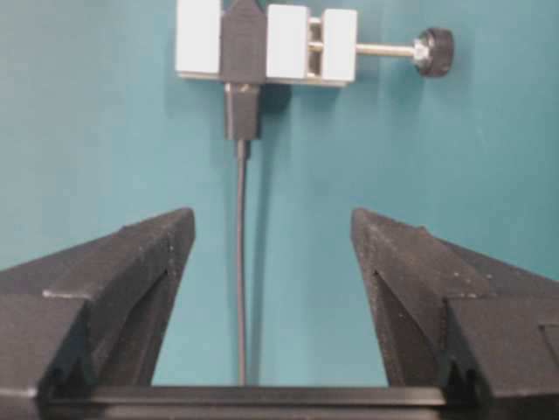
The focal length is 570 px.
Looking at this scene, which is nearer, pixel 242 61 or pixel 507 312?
pixel 507 312

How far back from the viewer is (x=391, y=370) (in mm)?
126

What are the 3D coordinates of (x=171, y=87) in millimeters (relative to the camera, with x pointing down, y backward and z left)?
(-55, -239, 44)

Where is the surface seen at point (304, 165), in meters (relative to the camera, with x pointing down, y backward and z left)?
(-0.023, -0.248, -0.012)

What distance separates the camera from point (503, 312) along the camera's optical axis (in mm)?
82

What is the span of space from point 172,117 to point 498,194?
0.501 ft

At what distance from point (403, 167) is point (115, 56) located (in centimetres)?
13.3

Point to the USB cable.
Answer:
[242,263]

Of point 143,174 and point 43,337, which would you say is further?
point 143,174

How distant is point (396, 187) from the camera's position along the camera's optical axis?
0.255 m

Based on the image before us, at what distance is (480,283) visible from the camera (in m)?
0.090

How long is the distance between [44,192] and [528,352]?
207mm

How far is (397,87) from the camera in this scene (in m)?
0.253

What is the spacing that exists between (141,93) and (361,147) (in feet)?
0.319

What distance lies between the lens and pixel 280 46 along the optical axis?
219mm

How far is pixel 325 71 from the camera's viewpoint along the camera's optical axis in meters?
0.227

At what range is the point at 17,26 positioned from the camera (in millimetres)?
227
